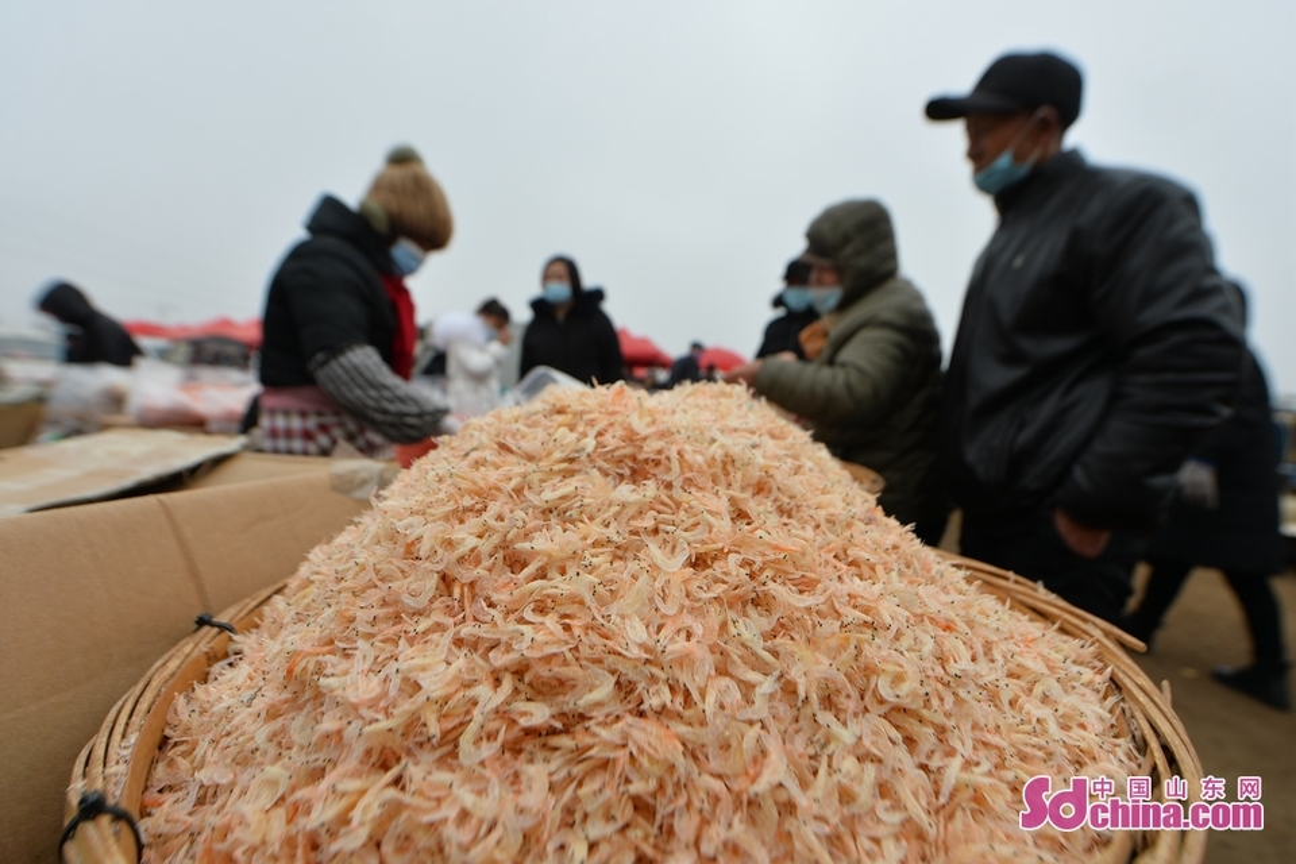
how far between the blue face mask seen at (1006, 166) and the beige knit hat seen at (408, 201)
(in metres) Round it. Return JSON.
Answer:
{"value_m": 1.2}
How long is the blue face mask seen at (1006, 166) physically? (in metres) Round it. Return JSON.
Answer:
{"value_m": 0.2}
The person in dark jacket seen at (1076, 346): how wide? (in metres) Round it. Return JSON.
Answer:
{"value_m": 0.5}
